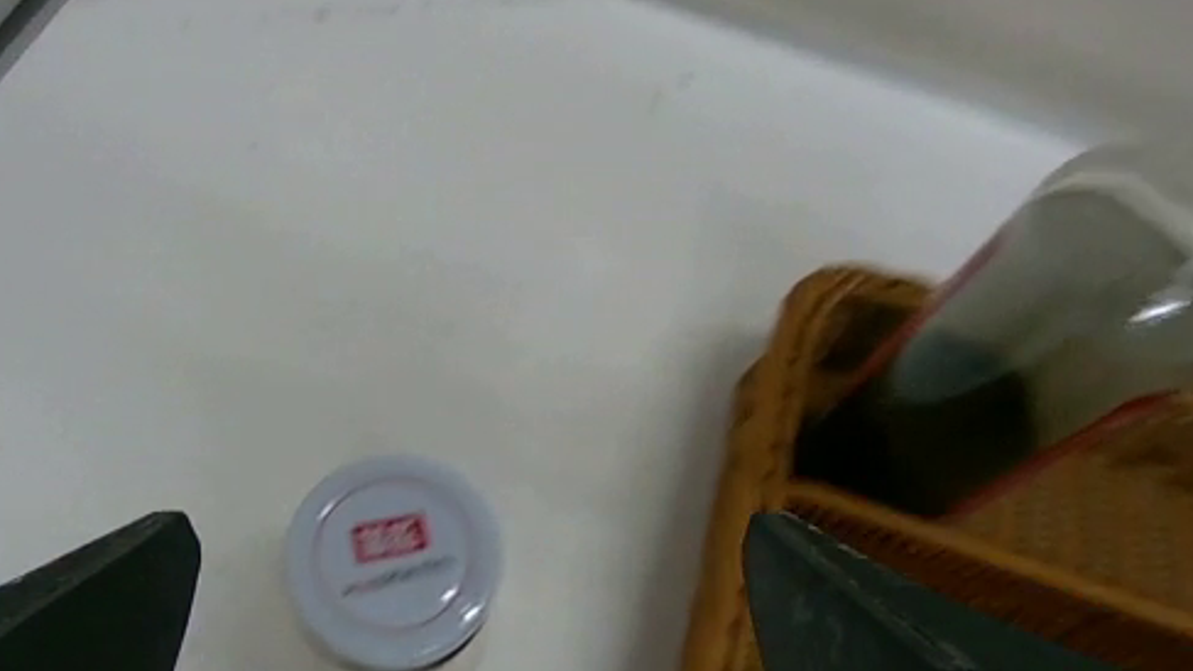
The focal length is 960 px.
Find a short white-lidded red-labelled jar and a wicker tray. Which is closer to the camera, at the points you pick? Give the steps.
Short white-lidded red-labelled jar: at (393, 539), depth ≈ 27.1 cm
Wicker tray: at (1142, 552), depth ≈ 38.7 cm
Compare the depths: 27.1 < 38.7
Closer: short white-lidded red-labelled jar
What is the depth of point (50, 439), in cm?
37.4
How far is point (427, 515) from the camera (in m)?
0.28
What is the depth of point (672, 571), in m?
0.38
